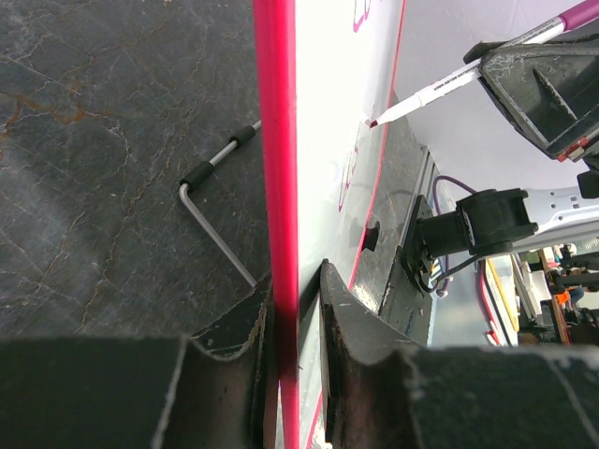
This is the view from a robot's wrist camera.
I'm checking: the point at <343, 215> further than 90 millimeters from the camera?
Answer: Yes.
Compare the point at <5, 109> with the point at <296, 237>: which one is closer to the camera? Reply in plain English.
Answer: The point at <296, 237> is closest.
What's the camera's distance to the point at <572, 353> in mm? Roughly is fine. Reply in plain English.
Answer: 34 millimeters, roughly.
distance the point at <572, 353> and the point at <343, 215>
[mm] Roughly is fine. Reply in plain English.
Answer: They're about 157 millimeters apart.
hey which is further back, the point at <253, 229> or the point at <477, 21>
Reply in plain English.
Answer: The point at <477, 21> is further away.
